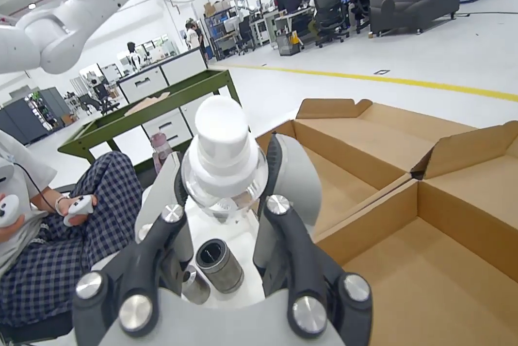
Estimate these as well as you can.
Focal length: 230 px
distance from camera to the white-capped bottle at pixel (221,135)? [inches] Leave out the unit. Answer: 3.2
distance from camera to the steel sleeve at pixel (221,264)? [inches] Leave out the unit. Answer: 12.6
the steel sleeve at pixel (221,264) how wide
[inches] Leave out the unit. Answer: 1.9
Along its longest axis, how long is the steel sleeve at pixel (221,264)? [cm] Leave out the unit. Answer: 8.6
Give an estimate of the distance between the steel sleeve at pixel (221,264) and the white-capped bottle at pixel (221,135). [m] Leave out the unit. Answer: 0.287
